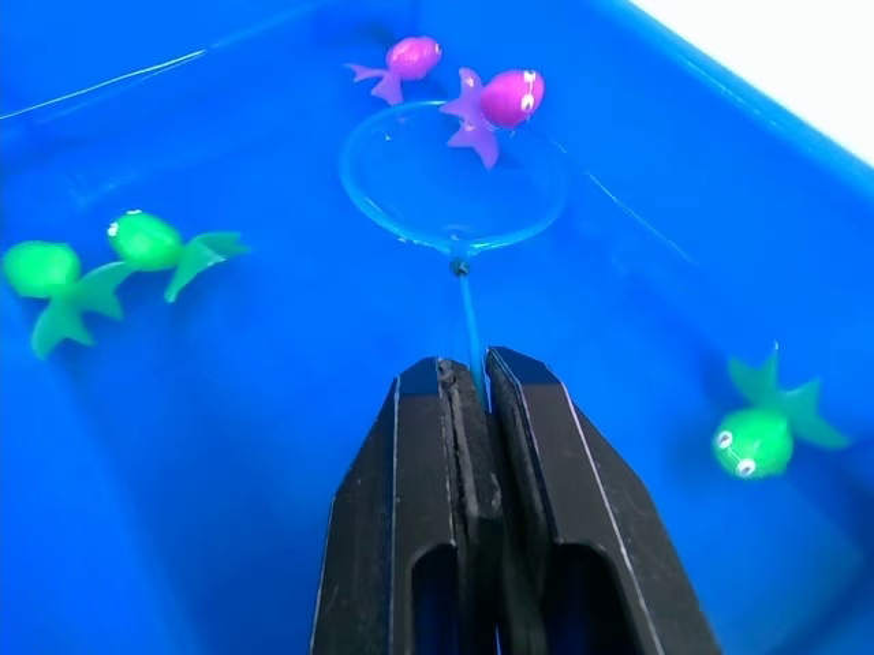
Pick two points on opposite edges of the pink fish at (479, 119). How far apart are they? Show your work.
Physical span ≈ 2.8 cm
Endpoints: (463, 146), (509, 71)
Span in pixels = √((509 − 463)² + (146 − 71)²) = 88 px
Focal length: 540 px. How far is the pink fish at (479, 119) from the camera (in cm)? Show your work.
Distance = focal length × physical span ÷ span in pixels = 540 × 2.8 ÷ 88 = 17.2 cm
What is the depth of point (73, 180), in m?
0.174
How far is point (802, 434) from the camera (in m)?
0.138
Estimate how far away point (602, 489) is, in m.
0.062
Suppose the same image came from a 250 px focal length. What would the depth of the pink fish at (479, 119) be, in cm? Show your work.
Distance = focal length × physical span ÷ span in pixels = 250 × 2.8 ÷ 88 = 8.0 cm
